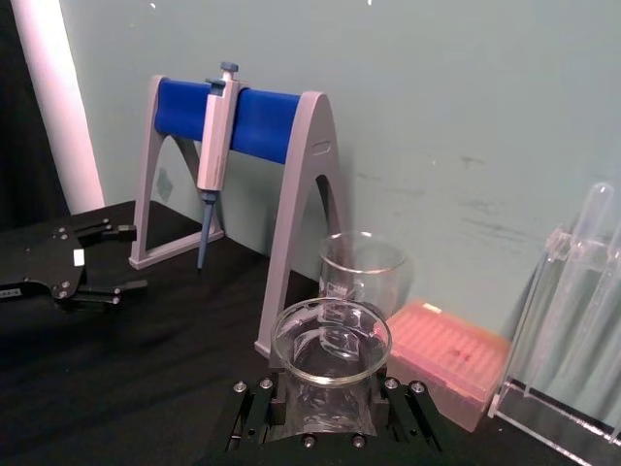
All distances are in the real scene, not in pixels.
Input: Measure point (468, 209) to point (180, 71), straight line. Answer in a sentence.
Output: Measured in 3D, the distance from point (468, 209) to point (180, 71) is 50.9 centimetres.
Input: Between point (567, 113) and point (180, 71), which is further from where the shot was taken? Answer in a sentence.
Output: Between point (180, 71) and point (567, 113), the one lying at greater depth is point (180, 71).
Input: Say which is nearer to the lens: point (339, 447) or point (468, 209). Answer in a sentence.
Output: Between point (468, 209) and point (339, 447), the nearer to the camera turns out to be point (339, 447).
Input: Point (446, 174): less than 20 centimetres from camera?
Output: No
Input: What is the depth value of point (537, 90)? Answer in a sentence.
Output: Point (537, 90) appears at a camera distance of 31.1 centimetres.
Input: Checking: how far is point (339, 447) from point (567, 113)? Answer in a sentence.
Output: The actual distance between point (339, 447) and point (567, 113) is close to 32.2 centimetres.
